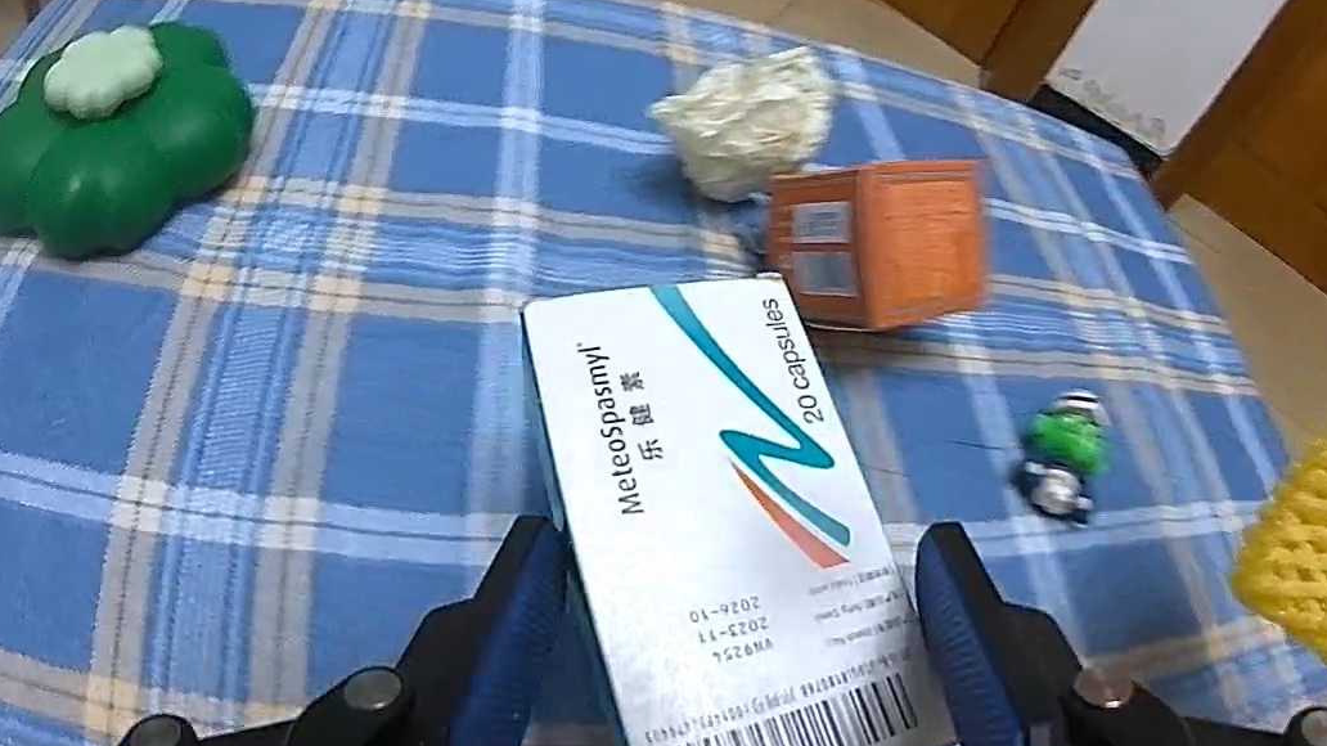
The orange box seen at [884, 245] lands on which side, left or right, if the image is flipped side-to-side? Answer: left
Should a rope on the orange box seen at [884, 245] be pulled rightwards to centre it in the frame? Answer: no
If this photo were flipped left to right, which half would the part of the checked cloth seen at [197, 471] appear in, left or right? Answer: right
